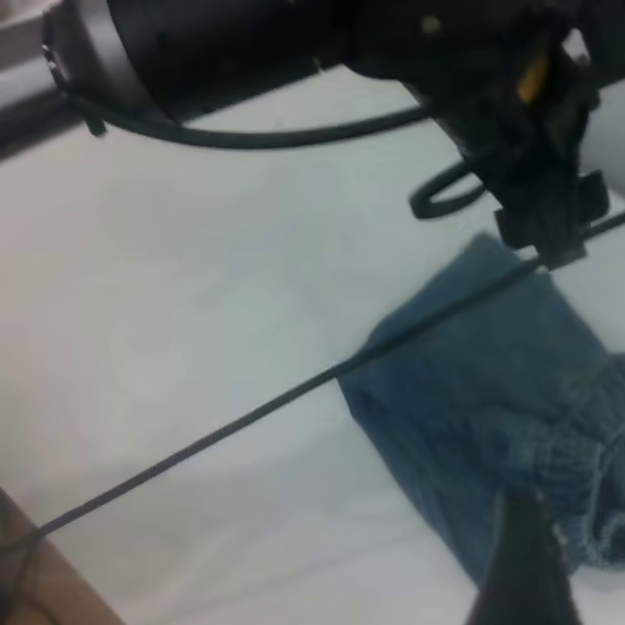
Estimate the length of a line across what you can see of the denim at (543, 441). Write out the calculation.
Actual size: about 23.1 cm
Edge pixels: (472, 310), (612, 569)
Apparent size = sqrt((612 - 472)^2 + (569 - 310)^2) = 294 px
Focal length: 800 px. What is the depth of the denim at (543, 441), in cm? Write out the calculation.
Depth = focal length * actual size / apparent size = 800 * 23.1 / 294 = 62.9 cm
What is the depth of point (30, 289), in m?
0.771
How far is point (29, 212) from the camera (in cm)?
81.3
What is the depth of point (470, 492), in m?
0.632
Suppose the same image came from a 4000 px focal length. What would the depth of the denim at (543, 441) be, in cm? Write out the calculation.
Depth = focal length * actual size / apparent size = 4000 * 23.1 / 294 = 314.3 cm
